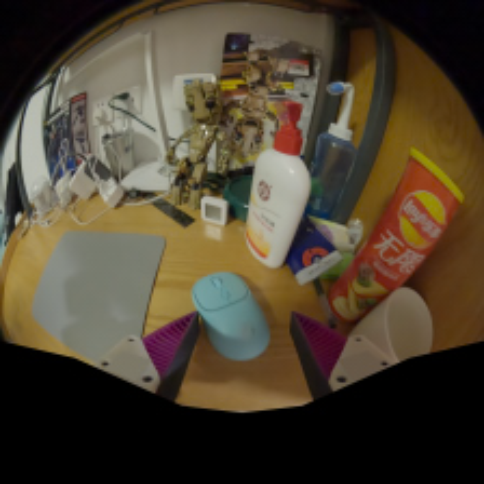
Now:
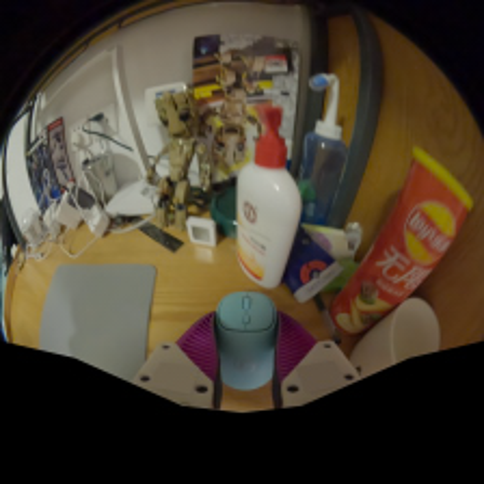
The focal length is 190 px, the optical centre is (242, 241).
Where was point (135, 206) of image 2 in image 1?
[150, 183]
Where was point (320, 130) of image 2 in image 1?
[333, 131]
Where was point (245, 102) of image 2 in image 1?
[266, 99]
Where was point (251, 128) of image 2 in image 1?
[270, 123]
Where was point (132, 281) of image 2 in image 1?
[141, 250]
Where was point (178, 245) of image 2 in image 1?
[189, 221]
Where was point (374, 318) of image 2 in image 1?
[370, 303]
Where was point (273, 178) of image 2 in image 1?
[289, 162]
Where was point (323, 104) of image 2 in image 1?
[337, 109]
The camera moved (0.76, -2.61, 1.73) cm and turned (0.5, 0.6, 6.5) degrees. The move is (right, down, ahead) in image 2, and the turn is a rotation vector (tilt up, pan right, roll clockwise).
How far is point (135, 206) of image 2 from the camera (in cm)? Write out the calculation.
Same point in image 1: (150, 183)
Lens distortion: too large to triangulate
Depth by eye ≈ 33.6 cm
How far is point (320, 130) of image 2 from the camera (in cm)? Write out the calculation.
Same point in image 1: (333, 131)
Lens distortion: too large to triangulate
Depth by eye ≈ 21.8 cm
